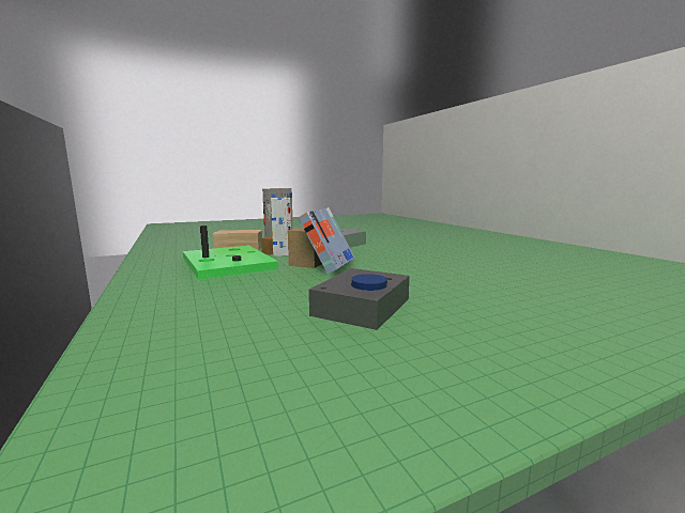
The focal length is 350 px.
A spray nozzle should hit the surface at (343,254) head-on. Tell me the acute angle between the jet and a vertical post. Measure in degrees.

60

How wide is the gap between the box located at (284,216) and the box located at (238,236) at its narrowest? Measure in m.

0.074

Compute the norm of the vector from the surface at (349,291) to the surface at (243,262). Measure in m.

0.336

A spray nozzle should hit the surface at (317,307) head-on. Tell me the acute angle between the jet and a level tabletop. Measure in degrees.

0

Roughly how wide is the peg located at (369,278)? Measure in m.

0.050

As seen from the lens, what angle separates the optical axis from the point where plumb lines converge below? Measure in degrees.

78

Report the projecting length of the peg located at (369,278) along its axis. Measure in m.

0.009

